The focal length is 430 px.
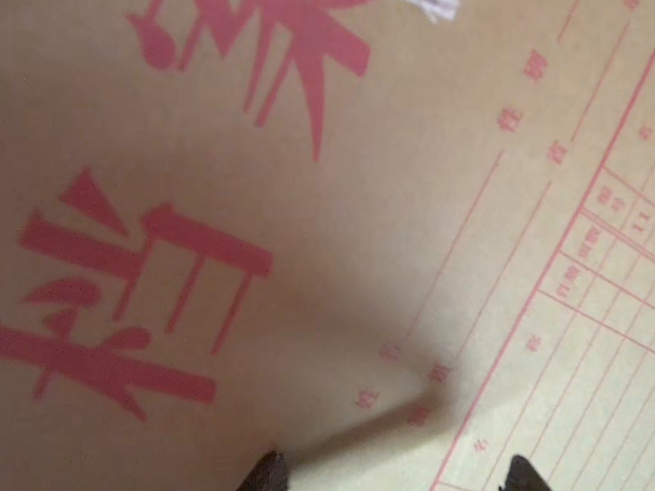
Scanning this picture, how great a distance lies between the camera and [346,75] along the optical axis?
3.11 inches

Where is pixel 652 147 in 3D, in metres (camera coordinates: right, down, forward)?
(0.082, -0.023, 0.095)

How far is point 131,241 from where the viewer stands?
8.0 cm

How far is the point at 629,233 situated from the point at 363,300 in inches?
2.88

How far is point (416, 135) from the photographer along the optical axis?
8.4 centimetres

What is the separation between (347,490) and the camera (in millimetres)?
102

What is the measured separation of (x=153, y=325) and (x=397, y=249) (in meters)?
0.05

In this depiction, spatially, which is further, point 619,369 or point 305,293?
point 619,369

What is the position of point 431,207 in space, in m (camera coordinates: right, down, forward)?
(0.022, -0.008, 0.088)

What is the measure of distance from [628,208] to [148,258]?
10.9 centimetres

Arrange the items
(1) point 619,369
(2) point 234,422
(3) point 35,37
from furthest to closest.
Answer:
(1) point 619,369, (2) point 234,422, (3) point 35,37

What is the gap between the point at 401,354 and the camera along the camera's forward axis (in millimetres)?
96

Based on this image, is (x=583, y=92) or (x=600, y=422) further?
(x=600, y=422)

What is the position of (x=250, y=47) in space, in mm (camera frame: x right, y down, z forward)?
(-12, -32, 75)

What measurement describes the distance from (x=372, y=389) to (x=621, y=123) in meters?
0.08

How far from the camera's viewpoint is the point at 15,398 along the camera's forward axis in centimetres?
8.4

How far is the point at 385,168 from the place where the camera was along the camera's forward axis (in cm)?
8.5

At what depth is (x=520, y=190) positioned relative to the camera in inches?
3.58

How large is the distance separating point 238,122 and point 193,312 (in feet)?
0.11

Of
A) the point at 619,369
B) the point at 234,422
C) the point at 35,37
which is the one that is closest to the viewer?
the point at 35,37

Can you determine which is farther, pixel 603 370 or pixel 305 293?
pixel 603 370

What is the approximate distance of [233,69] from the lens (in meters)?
0.08

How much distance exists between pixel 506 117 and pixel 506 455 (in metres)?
0.09
